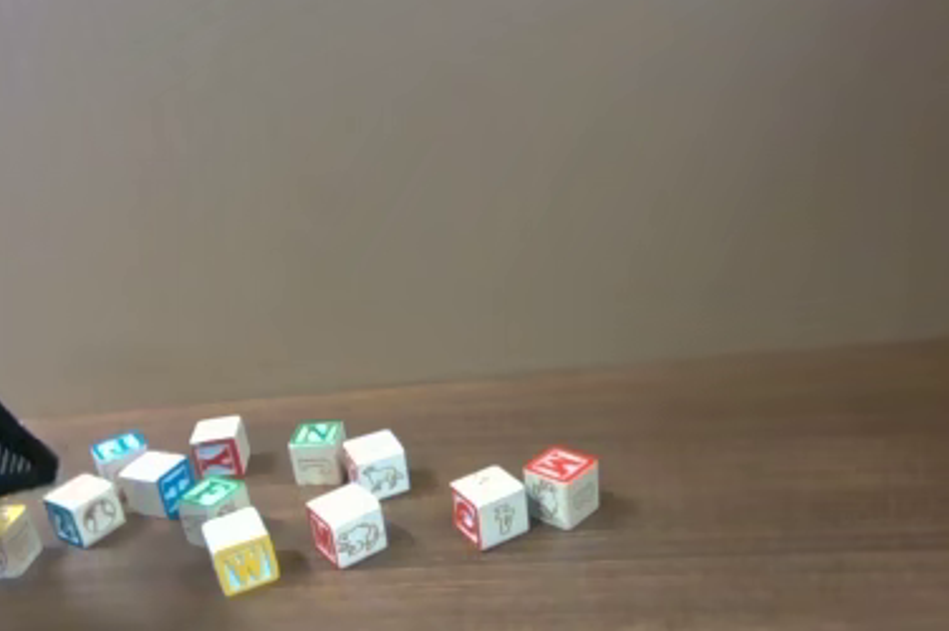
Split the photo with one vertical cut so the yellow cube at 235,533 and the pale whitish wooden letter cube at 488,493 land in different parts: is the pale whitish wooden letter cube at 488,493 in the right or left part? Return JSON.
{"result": "right"}
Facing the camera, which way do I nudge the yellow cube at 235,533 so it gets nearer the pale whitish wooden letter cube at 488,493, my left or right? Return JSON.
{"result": "left"}
